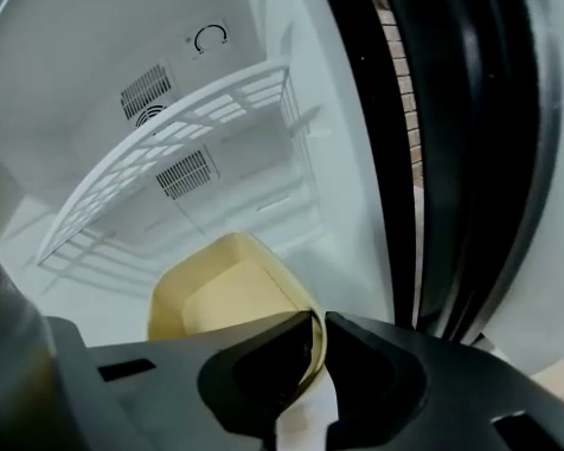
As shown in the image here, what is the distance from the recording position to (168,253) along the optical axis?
0.333 meters

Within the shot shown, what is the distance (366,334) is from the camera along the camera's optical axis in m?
0.068

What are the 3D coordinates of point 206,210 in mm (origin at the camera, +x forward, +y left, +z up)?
(303, 128, 26)

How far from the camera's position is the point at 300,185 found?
28.7cm

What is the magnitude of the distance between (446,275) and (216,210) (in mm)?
310

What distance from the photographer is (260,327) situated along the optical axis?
0.080m

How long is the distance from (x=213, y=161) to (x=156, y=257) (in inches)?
8.87

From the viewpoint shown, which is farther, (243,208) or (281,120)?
(243,208)

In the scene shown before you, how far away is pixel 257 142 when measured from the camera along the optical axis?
258 mm

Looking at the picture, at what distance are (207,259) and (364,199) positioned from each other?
6.78 inches

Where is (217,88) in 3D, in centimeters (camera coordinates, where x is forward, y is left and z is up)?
(8.8, 4.0, 7.7)

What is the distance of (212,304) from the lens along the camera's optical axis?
0.582 feet

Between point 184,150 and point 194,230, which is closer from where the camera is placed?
point 184,150

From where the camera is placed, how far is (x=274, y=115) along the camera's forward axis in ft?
0.783

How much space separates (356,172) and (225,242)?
0.157 m

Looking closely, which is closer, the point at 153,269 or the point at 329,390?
the point at 329,390

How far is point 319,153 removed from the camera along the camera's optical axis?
12.0cm

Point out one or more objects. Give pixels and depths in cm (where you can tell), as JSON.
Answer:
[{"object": "wire shelf", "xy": [164, 136]}, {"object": "shallow tan container", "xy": [223, 290], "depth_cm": 18.4}, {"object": "fridge door", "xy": [495, 141]}]
